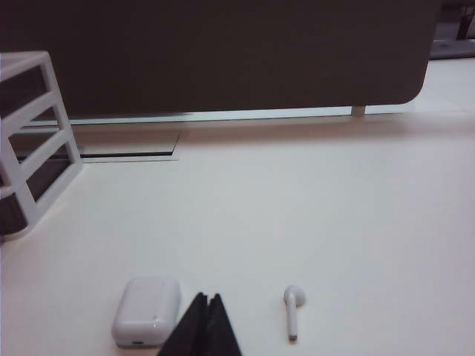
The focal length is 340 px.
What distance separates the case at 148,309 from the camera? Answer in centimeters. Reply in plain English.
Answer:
Around 24.7 centimetres.
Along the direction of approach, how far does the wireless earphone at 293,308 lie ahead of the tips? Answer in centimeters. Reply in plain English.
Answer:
About 10.9 centimetres.
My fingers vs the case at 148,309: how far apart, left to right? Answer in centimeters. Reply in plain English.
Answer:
6.1 centimetres left, roughly.
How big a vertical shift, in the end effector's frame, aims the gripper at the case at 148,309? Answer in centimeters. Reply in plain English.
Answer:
Go 13.0 centimetres down.
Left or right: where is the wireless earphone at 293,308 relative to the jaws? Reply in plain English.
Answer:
Should be right.
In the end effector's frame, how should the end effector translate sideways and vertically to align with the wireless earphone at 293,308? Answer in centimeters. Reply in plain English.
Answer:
The gripper should go 4.7 centimetres right and 14.1 centimetres down.
